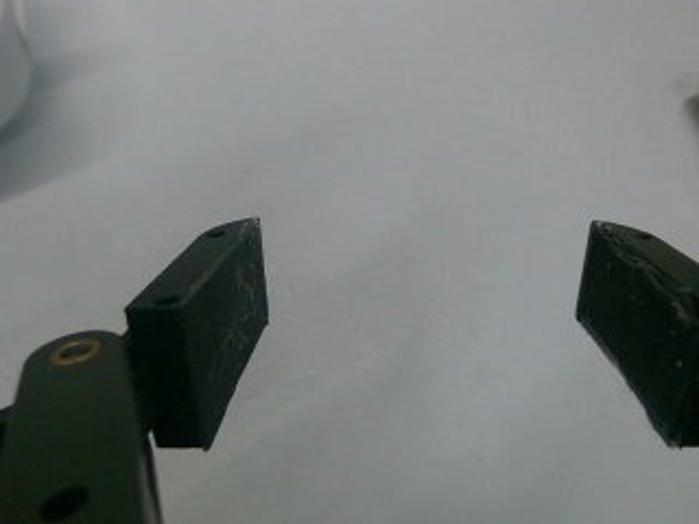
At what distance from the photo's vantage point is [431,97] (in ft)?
0.78

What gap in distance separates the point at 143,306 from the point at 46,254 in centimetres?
13.9

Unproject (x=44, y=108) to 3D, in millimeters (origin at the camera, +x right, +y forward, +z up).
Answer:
(-131, 216, 67)

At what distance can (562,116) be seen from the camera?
0.788 ft

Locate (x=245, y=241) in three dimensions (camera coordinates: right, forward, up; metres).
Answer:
(-0.021, 0.099, 0.004)

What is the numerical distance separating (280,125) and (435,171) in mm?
75

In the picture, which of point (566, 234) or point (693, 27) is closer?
point (566, 234)

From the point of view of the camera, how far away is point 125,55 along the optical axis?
234mm

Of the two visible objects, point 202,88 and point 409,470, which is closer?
point 409,470

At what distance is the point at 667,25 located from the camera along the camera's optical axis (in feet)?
0.91

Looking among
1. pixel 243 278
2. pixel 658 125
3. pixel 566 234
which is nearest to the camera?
pixel 243 278

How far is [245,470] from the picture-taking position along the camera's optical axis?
162mm

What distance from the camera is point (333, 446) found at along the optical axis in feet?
0.55

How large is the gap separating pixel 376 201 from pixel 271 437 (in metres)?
0.10

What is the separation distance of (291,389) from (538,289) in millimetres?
110

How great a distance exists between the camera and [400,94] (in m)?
0.24

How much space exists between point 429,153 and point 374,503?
151 millimetres

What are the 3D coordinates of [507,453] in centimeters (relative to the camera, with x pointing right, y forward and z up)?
(5.8, 16.8, -7.0)

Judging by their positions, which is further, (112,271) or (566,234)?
(566,234)

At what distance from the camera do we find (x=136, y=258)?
0.19 meters

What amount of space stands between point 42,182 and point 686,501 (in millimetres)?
277

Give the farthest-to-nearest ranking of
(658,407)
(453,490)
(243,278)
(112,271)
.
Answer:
1. (112,271)
2. (453,490)
3. (243,278)
4. (658,407)

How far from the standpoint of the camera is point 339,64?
24.4cm
